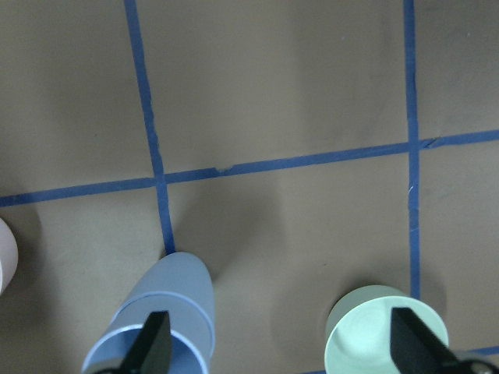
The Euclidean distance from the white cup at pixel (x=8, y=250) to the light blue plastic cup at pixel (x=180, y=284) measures 0.173 m.
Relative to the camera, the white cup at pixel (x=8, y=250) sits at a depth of 0.330 m.
